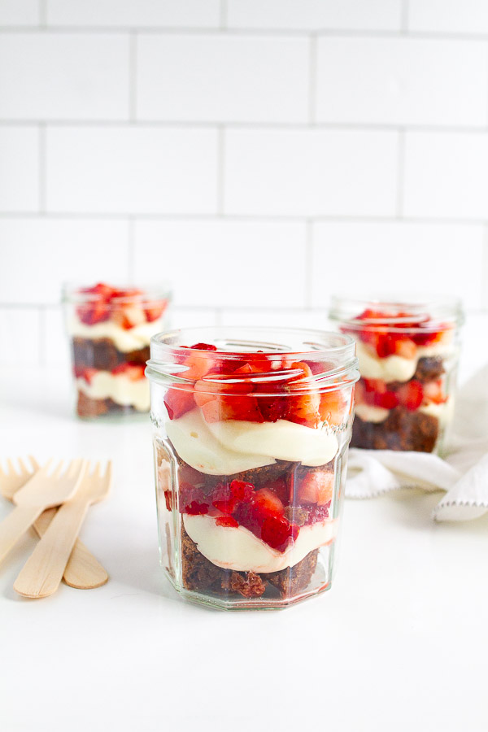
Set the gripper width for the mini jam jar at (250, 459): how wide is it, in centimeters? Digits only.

7.1

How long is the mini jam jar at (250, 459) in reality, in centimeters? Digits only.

10.3

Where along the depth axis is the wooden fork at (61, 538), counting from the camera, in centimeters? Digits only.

45.0

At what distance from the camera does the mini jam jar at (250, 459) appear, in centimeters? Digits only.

39.3

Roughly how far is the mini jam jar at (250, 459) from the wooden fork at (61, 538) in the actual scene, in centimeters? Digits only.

10.4

